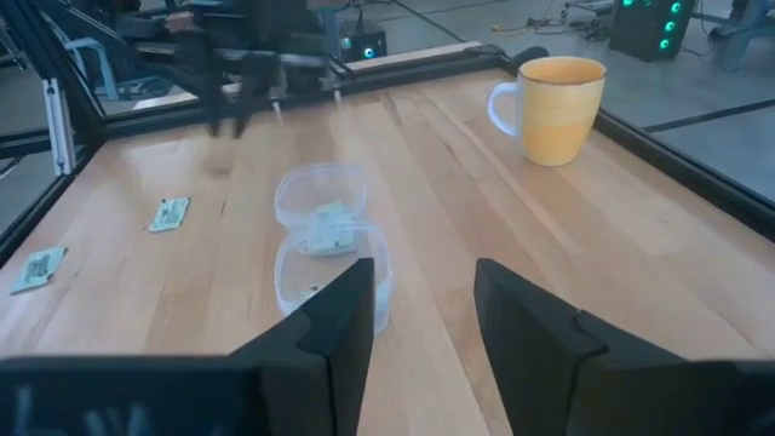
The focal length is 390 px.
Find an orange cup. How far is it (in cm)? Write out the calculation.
Position in the image: (560, 109)
Edge pixels: (524, 145), (568, 57)
Size in the image = sqrt((568 - 524)^2 + (145 - 57)^2) = 98 px
Real size: about 10.9 cm
Distance from the camera = focal length * real size / size in the image = 390 * 10.9 / 98 = 43.4 cm
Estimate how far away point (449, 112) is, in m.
0.62
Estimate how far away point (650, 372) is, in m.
0.05
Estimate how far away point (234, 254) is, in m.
0.40
